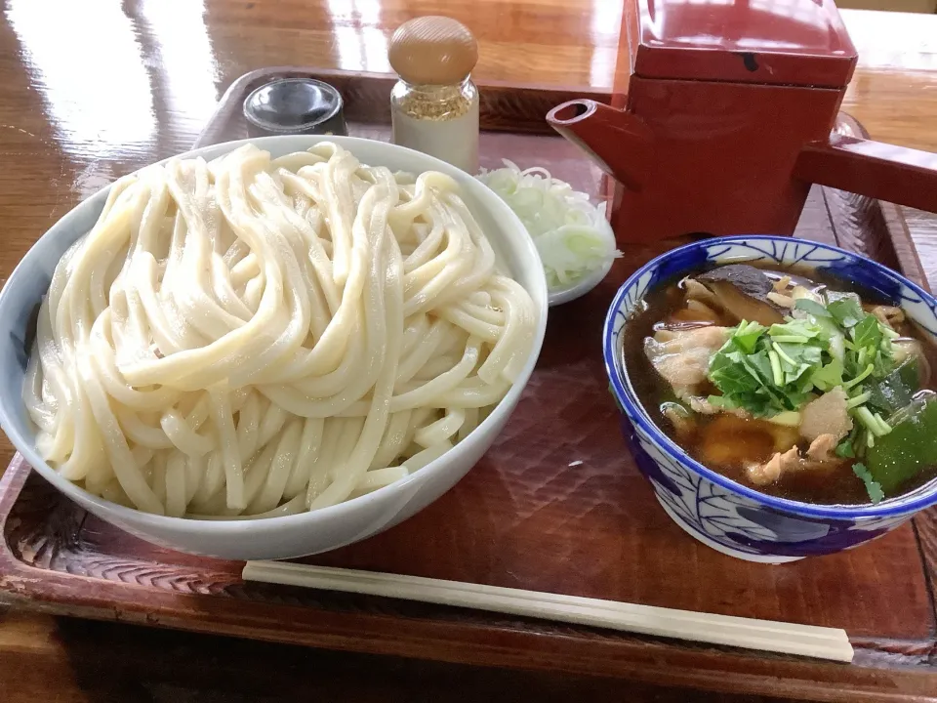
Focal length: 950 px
How far away from the viewer does the pile of white udon noodle at (269,334) sit?
About 12.7 in.
Is distance camera to the wooden chopstick at (569,610) smaller than 20 in?
yes
Depth of the shaker cap at (432,51) from the viewer?
Maybe 17.4 in.
does the sliced green onion at (555,222) sit further than 8.6 in away from the lens
yes
Camera-to-glass spice shaker at (436,91) range?
18.1 in, roughly.
